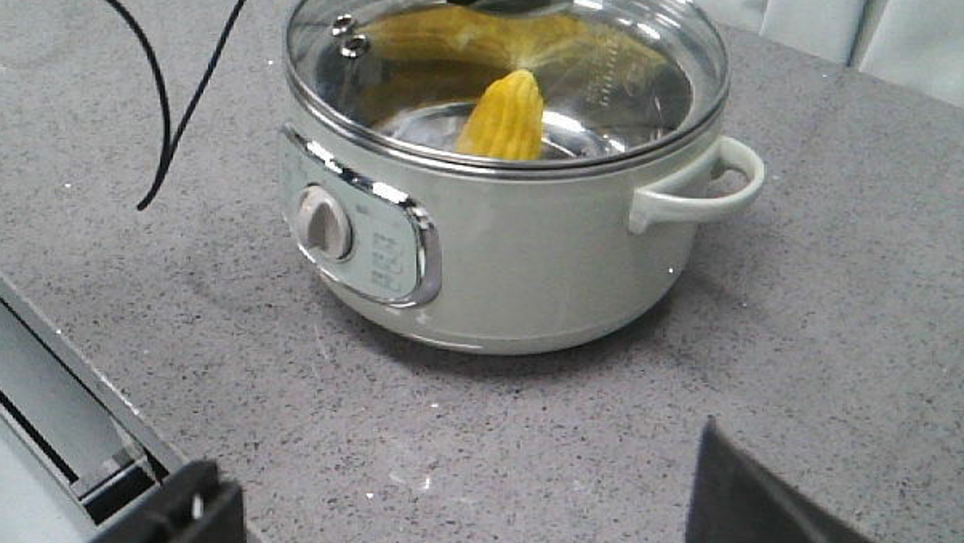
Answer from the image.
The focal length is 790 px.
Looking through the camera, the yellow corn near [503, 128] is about 46 cm away.
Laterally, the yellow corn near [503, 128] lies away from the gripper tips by 3 cm to the right.
